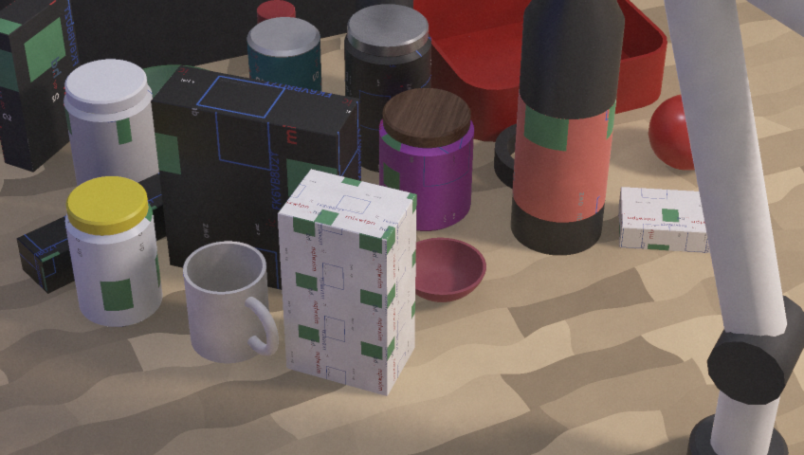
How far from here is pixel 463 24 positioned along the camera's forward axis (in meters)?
1.731

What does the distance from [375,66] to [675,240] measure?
32.8 cm

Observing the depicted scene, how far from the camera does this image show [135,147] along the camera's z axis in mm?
1440

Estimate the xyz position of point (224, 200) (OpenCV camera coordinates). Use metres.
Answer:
(-0.158, -0.024, 1.345)

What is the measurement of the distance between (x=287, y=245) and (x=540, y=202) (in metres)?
0.285

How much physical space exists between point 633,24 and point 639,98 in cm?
10.3

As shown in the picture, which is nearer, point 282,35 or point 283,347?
point 283,347

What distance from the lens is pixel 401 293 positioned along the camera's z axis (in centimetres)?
125.0

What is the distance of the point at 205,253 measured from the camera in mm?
1315

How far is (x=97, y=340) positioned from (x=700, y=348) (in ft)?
1.739

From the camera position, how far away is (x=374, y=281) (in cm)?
120.8

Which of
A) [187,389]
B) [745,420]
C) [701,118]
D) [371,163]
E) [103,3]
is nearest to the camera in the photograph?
[701,118]

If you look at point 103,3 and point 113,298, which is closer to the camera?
point 113,298

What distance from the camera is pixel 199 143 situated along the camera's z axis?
1.314 metres

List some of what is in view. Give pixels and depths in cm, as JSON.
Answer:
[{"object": "jar", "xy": [113, 251], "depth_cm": 128.9}]

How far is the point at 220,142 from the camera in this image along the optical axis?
130.6 cm

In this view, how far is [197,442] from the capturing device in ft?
4.068

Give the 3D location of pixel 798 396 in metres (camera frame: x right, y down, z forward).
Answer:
(0.336, 0.143, 1.285)
